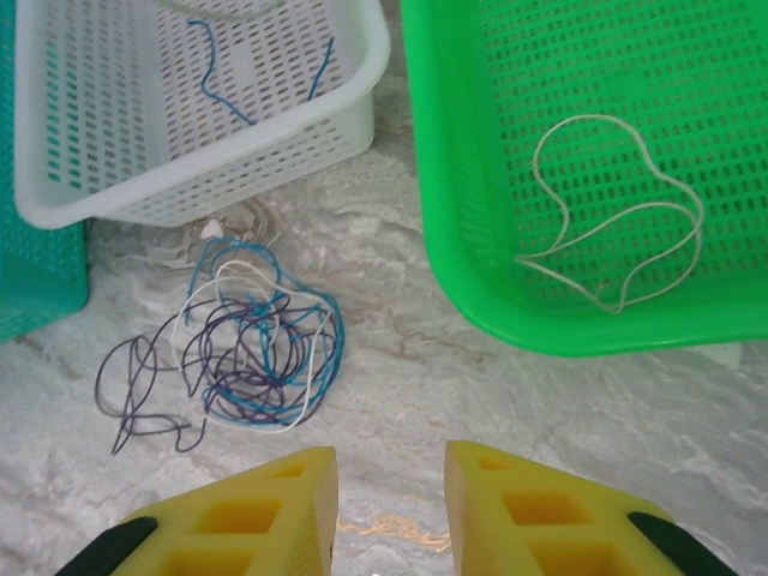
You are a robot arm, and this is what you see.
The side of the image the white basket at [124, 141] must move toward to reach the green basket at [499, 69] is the right.
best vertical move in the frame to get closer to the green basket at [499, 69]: up
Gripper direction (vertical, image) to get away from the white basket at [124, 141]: down.
